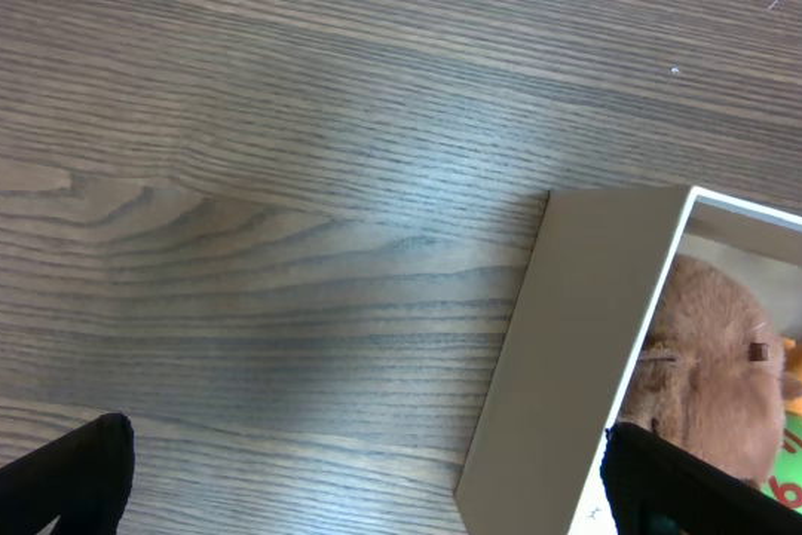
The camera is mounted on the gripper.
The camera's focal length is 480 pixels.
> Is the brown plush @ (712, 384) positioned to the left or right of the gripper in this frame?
Right
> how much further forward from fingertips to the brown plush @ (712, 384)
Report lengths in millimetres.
63 millimetres
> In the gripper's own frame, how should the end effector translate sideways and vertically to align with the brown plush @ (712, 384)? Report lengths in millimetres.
Right: 121 millimetres / down: 39 millimetres
